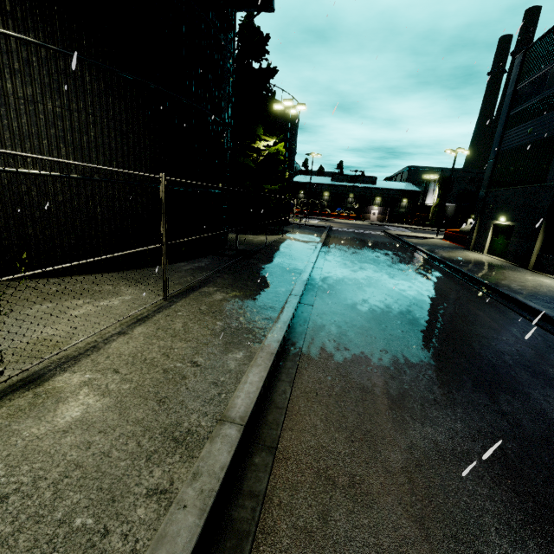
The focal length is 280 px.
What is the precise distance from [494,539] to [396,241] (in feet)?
91.2

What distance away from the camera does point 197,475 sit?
2.67 meters

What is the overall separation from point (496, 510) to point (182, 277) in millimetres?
8884

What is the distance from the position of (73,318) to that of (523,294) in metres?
16.5

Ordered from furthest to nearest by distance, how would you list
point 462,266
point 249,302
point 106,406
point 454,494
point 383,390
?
point 462,266 → point 249,302 → point 383,390 → point 106,406 → point 454,494

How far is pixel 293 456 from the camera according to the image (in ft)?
10.8

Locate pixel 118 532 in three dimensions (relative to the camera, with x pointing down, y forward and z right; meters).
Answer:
(2.37, 2.57, -1.47)

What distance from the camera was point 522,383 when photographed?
5.18 metres

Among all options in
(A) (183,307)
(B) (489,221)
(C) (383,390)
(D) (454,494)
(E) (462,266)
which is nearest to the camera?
(D) (454,494)

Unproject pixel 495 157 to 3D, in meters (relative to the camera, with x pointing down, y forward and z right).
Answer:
(-9.73, 22.64, 17.86)

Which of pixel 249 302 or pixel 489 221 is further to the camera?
pixel 489 221

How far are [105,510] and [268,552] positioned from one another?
1.67 metres

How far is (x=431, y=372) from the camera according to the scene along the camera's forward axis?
5289 millimetres

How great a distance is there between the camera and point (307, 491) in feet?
9.53

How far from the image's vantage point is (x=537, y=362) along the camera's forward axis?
6.04 meters

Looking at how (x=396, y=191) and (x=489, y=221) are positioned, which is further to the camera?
(x=396, y=191)

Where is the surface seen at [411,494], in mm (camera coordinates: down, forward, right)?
(2332, 2967, 1442)

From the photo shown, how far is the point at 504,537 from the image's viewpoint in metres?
2.64

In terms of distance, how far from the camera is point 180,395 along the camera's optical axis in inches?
170

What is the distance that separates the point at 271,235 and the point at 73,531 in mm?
21381

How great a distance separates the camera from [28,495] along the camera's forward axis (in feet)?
8.91

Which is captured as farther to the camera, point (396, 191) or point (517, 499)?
point (396, 191)

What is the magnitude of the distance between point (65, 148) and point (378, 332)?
9.81 metres
